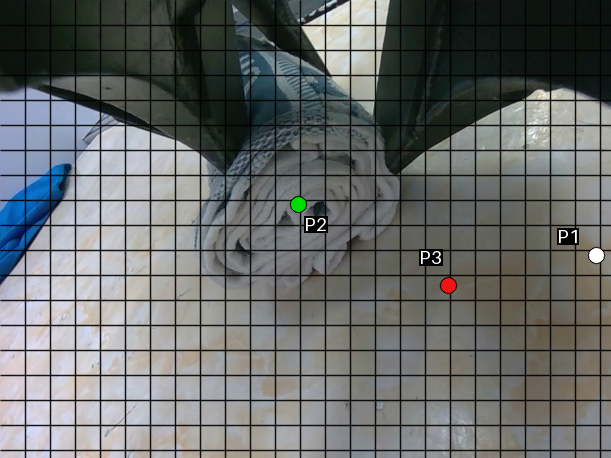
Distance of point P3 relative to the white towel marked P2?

4.8 centimeters

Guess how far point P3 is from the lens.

10.7 centimeters

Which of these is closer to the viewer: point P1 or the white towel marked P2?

point P1

